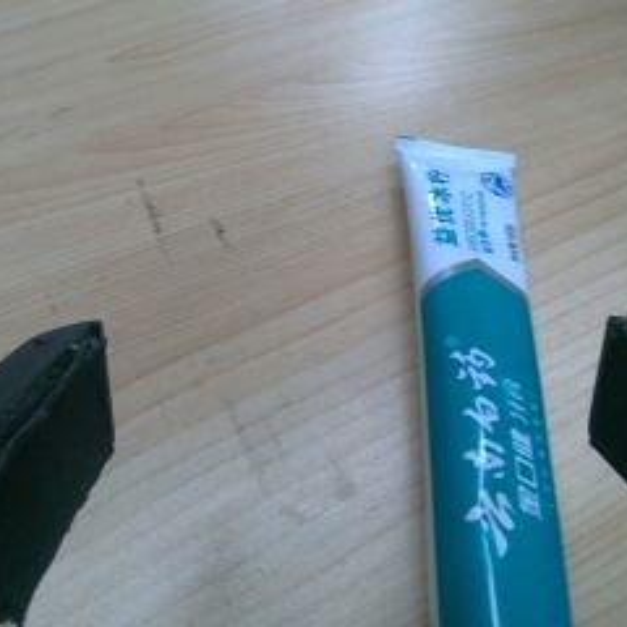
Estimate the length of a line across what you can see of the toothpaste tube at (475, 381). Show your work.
Actual size ≈ 3.2 cm
Endpoints: (425, 385), (537, 377)
Size in the image = sqrt((537 - 425)^2 + (385 - 377)^2) = 112 px
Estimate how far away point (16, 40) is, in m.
0.27
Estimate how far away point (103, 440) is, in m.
0.09
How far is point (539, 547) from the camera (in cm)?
12.9
